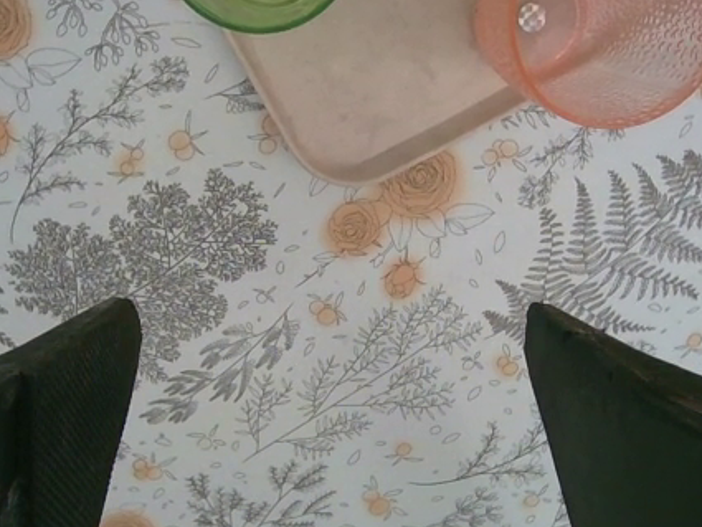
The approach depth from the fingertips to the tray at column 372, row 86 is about 17.6 centimeters.
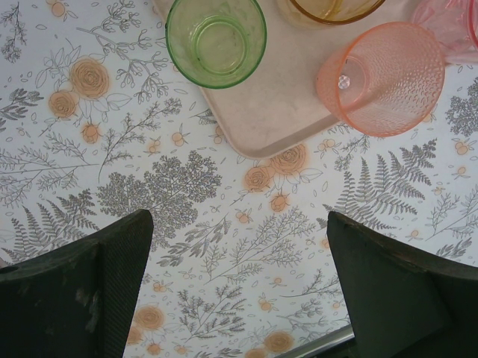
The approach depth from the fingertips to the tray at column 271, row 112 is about 16.9 centimeters.
